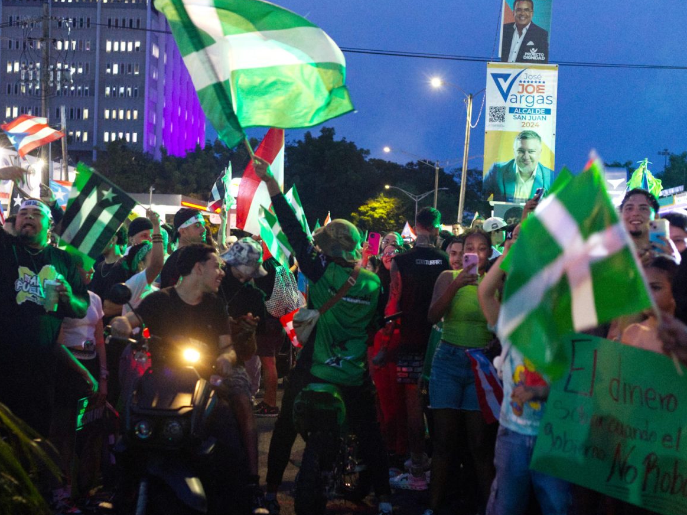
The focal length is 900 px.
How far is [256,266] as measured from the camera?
6299 mm

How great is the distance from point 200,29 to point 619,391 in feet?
12.3

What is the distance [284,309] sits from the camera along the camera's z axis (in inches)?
321

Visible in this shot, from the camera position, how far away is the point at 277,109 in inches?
254

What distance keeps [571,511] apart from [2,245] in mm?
3799

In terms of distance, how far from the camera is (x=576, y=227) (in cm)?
338

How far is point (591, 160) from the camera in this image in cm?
340

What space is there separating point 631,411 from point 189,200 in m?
52.6

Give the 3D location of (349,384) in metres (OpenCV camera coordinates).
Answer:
(0.04, 0.86, 6.01)

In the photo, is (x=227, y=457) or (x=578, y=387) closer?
(x=578, y=387)

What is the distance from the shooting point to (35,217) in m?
5.83

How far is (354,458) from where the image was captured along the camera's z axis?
22.5 ft

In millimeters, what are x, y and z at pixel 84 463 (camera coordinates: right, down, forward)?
(-1949, 1547, 6655)

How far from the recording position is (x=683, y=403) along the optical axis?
4004 mm

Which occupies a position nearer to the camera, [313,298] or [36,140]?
[313,298]

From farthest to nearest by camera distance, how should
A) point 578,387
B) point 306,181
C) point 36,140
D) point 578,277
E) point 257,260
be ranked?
point 306,181, point 36,140, point 257,260, point 578,387, point 578,277

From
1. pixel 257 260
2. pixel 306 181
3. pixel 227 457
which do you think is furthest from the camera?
pixel 306 181

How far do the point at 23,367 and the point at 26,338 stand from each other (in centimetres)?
18

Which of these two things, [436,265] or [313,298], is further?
[436,265]

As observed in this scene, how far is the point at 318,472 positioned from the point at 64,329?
223 cm

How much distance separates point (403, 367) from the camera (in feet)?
24.9

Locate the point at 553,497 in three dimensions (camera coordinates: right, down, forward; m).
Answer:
(1.08, 1.23, 4.63)

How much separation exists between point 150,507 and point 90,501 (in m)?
2.01
